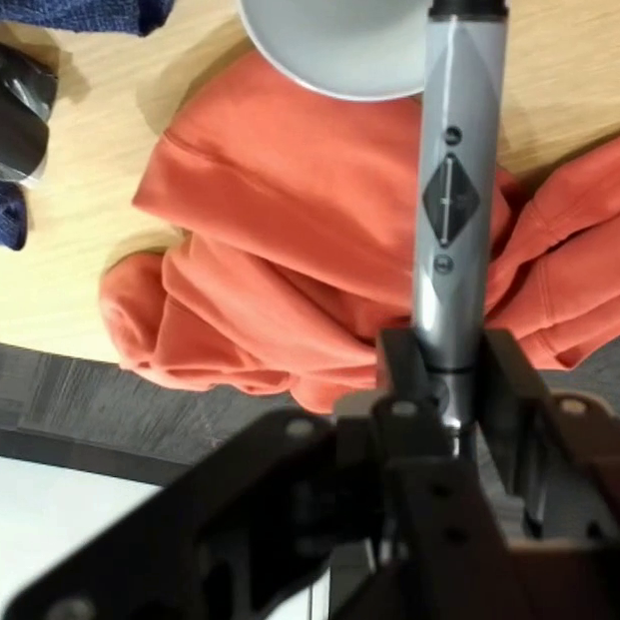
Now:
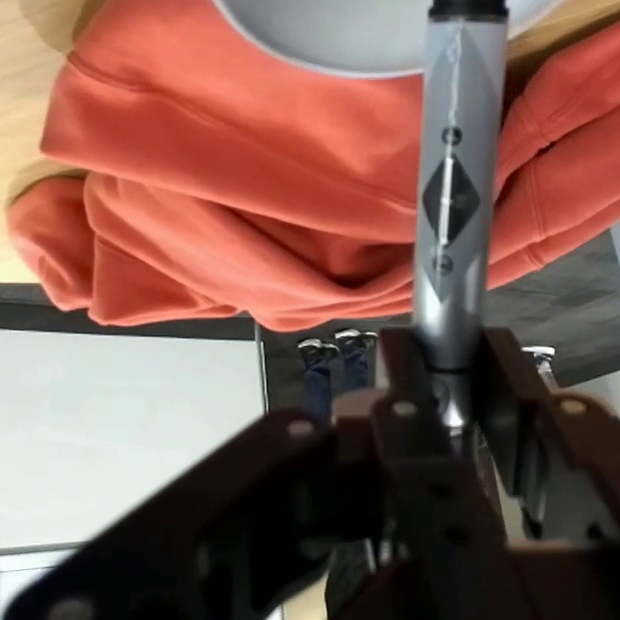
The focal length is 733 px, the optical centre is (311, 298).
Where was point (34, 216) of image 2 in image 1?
[121, 282]
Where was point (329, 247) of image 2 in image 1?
[357, 310]
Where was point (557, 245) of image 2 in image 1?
[566, 333]
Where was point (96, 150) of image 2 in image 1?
[173, 204]
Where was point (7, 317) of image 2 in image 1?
[88, 460]
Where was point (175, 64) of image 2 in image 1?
[242, 140]
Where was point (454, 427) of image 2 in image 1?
moved
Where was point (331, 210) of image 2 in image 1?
[360, 274]
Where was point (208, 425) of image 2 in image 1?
hidden
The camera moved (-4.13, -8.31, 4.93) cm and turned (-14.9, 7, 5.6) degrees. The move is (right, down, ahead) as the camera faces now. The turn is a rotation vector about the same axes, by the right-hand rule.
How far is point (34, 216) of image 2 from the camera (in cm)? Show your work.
In image 1: (121, 282)
Lens distortion: small
With the camera's turn undone = (121, 282) rotated by (14.9, -7, -5.6) degrees = (2, 106)
Parallax in y = 106 - 216 = -110 px
Pixels from centre = 106 - 298 = -192 px
Depth = (focal length × move down - pixels from centre × move ahead) / parallax = (733 × (-8.31) - (-192) × 4.93) / (-110) = (-6091.23 - (-946.56)) / (-110) = -5144.67 / (-110) = 46.8 cm
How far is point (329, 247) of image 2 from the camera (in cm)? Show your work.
In image 1: (357, 310)
Lens distortion: small
With the camera's turn undone = (357, 310) rotated by (14.9, -7, -5.6) degrees = (258, 116)
Parallax in y = 116 - 247 = -131 px
Pixels from centre = 116 - 298 = -182 px
Depth = (focal length × move down - pixels from centre × move ahead) / parallax = (733 × (-8.31) - (-182) × 4.93) / (-131) = (-6091.23 - (-897.26)) / (-131) = -5193.97 / (-131) = 39.6 cm
